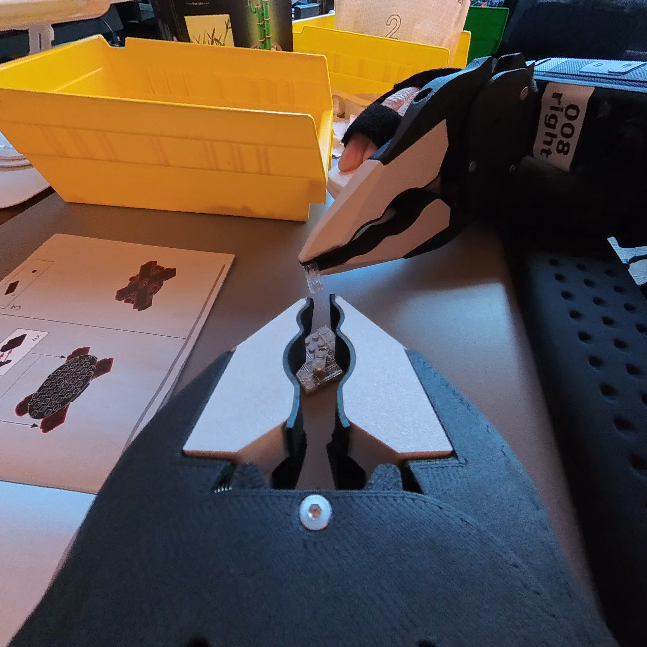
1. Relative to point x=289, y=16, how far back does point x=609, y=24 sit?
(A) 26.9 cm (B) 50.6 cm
A
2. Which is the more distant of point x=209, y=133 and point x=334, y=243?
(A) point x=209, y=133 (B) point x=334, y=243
A
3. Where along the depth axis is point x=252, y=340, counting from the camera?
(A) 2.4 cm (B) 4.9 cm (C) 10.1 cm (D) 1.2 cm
C
